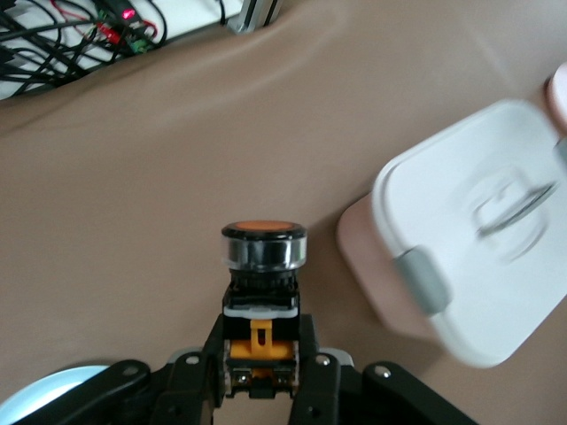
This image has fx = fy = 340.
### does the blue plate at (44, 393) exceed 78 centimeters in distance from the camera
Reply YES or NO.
NO.

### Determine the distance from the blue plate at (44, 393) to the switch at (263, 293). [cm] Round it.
Roughly 33 centimeters.

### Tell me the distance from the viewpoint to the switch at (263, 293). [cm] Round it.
Roughly 13 centimeters.

